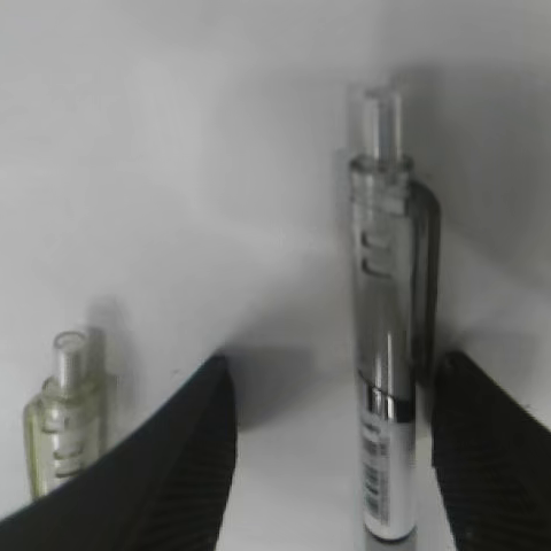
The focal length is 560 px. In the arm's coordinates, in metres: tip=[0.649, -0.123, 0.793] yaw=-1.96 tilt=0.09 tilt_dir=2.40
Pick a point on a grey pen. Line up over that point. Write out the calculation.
Grey pen: at (395, 212)
Going straight down, the gripper lands at: (332, 372)
Offset right in the image ≈ 0.011 m
Offset up in the image ≈ 0.042 m
Image right, in the arm's axes = (cos(yaw), sin(yaw)) = (cos(-1.96), sin(-1.96)) = (-0.379, -0.925)
Image up, in the arm's axes = (-sin(yaw), cos(yaw)) = (0.925, -0.379)
Move = offset right × image right + offset up × image up = 0.011 × (-0.379, -0.925) + 0.042 × (0.925, -0.379) = (0.035, -0.026) m
New position = tip + move = (0.649, -0.123) + (0.035, -0.026) = (0.684, -0.149) m
Length of the move = √(0.035² + (-0.026)²) = 0.044 m
Lined up to begin with (within 0.02 m)? 0.044 ≥ 0.02, so no
